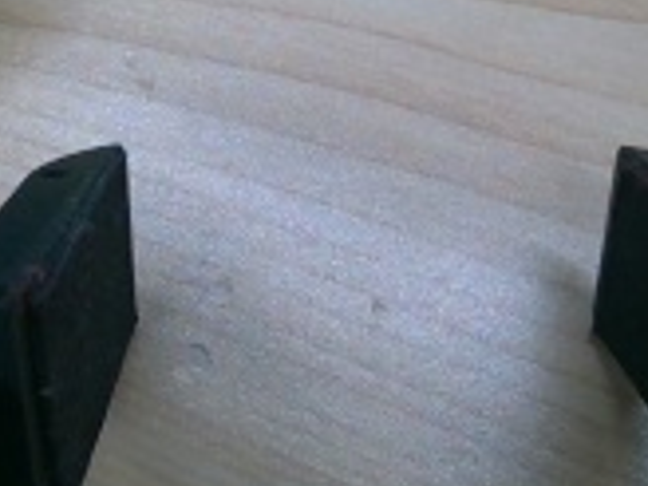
From the camera, how far is the point at (171, 92)?
[A] 19 cm
[B] 13 cm
[C] 29 cm
[D] 42 cm
[B]
What is the distance between the camera and the point at (191, 33)?
[A] 13 cm
[B] 7 cm
[C] 27 cm
[A]
what is distance of the point at (148, 428) to the camera
[A] 22 cm
[B] 87 cm
[C] 44 cm
[D] 11 cm
[D]
What distance separates the point at (464, 322) from the camera?
[A] 20 cm
[B] 12 cm
[B]
